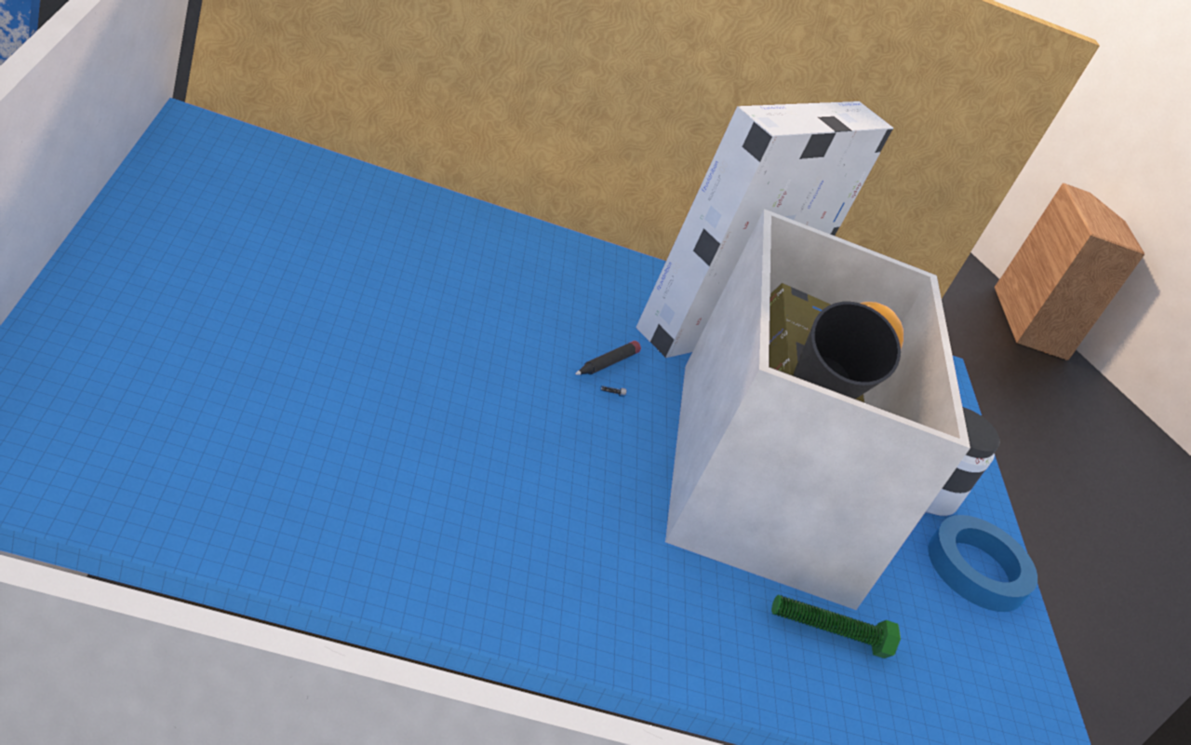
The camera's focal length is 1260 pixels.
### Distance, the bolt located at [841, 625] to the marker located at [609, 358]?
roughly 0.39 m

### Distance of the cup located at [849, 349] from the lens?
Approximately 1.23 m.

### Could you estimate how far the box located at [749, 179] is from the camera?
1.32 m from the camera.

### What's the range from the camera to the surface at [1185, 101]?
Around 3.47 m.

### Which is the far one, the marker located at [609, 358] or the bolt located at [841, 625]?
The marker is the more distant one.

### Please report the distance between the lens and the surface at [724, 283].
1.42 m or so.

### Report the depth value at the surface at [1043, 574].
Its depth is about 2.86 m.

